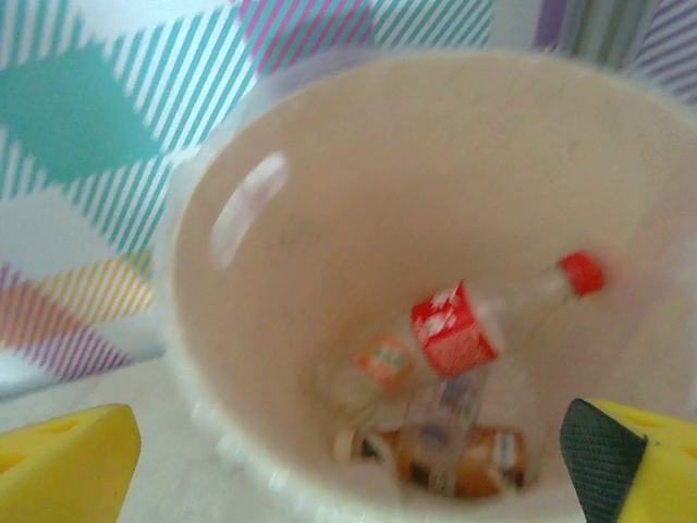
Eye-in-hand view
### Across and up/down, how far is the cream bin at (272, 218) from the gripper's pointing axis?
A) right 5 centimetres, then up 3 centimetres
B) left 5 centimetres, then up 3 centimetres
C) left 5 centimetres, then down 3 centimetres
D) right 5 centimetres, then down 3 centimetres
C)

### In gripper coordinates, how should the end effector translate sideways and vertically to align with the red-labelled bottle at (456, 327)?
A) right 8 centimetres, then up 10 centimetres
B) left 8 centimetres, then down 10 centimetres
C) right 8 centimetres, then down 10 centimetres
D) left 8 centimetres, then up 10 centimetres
C)

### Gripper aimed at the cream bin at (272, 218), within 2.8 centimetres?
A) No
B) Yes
A)

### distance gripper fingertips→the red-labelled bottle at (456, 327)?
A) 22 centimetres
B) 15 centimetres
A)

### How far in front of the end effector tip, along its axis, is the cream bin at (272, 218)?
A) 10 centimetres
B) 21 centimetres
B)

